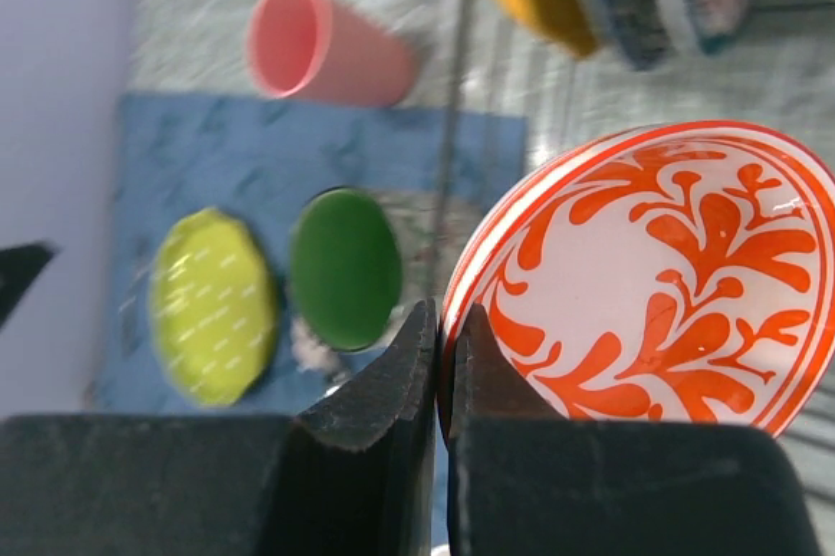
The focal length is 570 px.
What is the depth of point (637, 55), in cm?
24.2
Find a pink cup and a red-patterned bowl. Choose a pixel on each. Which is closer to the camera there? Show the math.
Pink cup: pixel (295, 62), depth ≈ 41.3 cm
Red-patterned bowl: pixel (666, 273), depth ≈ 17.1 cm
Depths: 17.1 < 41.3
Closer: red-patterned bowl
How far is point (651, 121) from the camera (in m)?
0.349
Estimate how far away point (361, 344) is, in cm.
33.7
